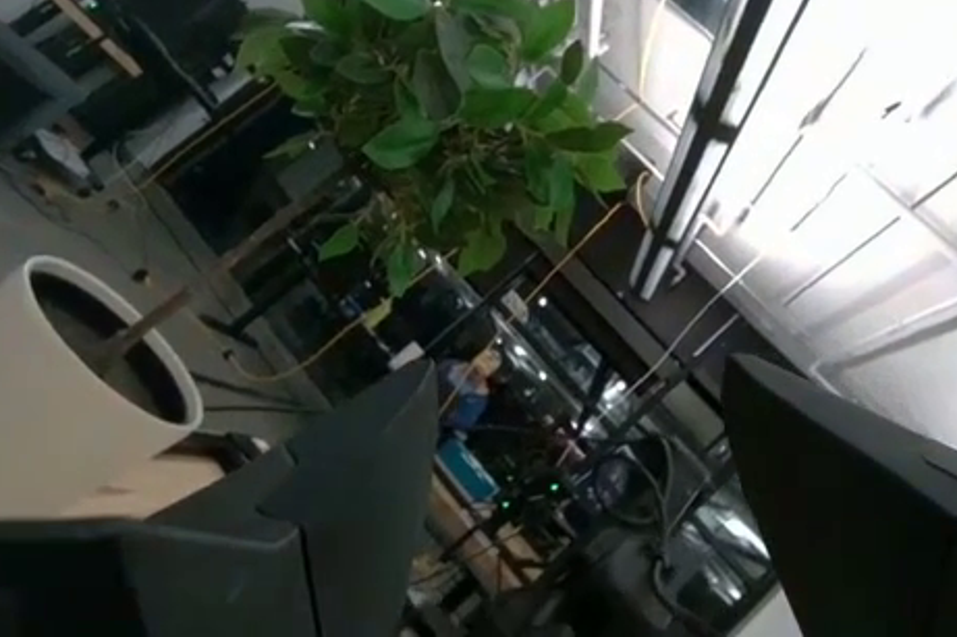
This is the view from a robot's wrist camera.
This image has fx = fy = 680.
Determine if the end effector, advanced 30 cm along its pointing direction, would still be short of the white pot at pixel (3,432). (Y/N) N
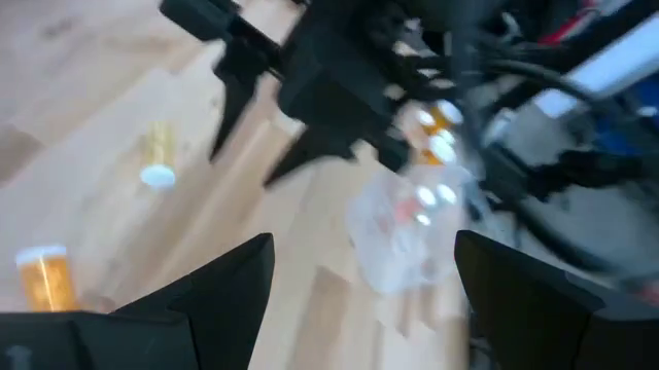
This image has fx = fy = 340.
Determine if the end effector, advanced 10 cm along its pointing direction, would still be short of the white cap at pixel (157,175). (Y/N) Y
